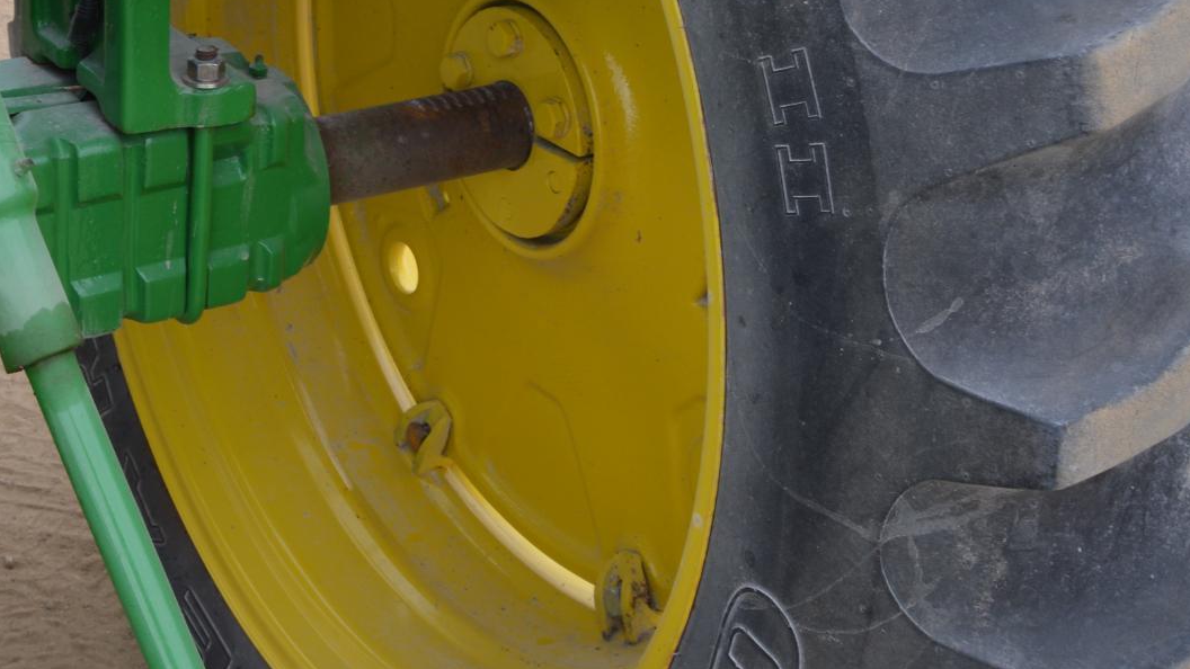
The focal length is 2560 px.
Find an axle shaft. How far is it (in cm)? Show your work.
Position in the image: (426, 141)
Edges: (325, 160), (531, 118)
Apparent span = √((531 - 325)² + (160 - 118)²) = 210 px
Real span ≈ 14.7 cm
Distance from the camera = focal length · real span / apparent span = 2560 · 14.7 / 210 = 179.2 cm
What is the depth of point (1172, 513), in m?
1.338
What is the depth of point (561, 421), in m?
1.877
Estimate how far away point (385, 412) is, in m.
2.058
